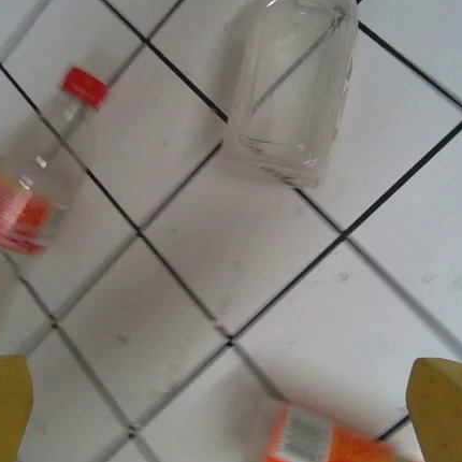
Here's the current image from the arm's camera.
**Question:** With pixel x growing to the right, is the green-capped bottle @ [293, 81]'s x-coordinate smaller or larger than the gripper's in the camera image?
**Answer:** larger

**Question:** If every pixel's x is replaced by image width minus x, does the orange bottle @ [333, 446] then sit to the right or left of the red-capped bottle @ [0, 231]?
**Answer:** left

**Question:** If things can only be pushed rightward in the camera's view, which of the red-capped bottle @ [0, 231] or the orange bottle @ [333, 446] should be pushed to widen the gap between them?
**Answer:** the orange bottle

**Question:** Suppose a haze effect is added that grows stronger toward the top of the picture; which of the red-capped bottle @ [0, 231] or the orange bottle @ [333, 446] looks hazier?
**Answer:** the red-capped bottle

